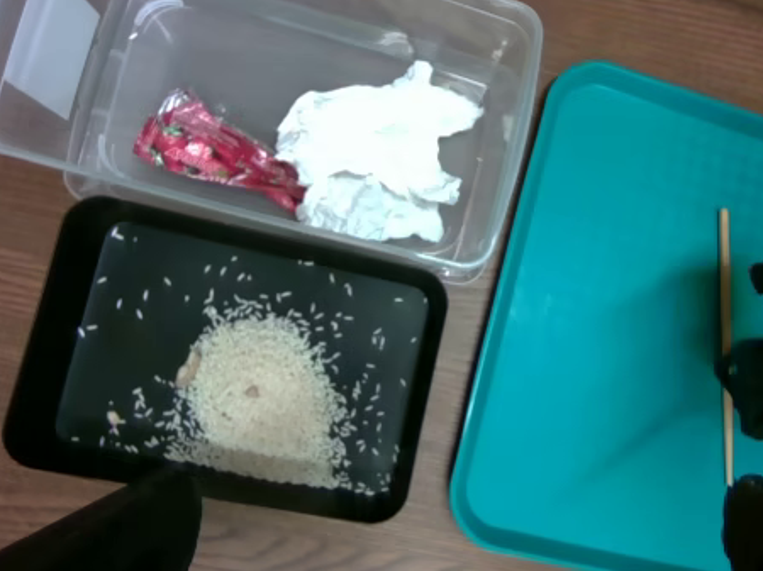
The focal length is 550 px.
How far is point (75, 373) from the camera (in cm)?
39.9
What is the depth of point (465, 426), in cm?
43.6
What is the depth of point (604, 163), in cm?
47.8
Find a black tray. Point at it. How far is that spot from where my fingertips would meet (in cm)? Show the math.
Where the fingertips would meet: at (458, 496), depth ~ 9.5 cm
Black tray: at (87, 361), depth ~ 40.0 cm
Forward = object depth - fingertip depth = 40.0 - 9.5 = 30.5 cm
Right of the fingertips ~ -27.6 cm
Down from the fingertips ~ 1.0 cm
Distance = sqrt(forward**2 + right**2 + down**2) = sqrt(30.5**2 + (-27.6)**2 + 1.0**2) = 41.1 cm
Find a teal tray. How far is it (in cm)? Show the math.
Pixel: (589, 488)
Edge pixels: (591, 569), (717, 102)
Apparent span = sqrt((717 - 591)**2 + (569 - 102)**2) = 484 px
Physical span ~ 41.6 cm
Distance = focal length * physical span / apparent span = 550 * 41.6 / 484 = 47.3 cm
